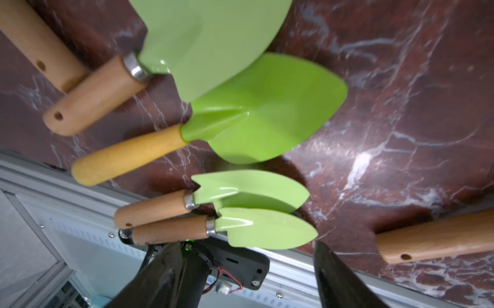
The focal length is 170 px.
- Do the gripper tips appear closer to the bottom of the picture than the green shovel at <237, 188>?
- Yes.
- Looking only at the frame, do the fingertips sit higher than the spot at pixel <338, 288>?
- Yes.
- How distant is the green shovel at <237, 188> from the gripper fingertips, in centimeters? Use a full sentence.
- The separation between the fingertips and the green shovel at <237, 188> measures 6.8 cm.
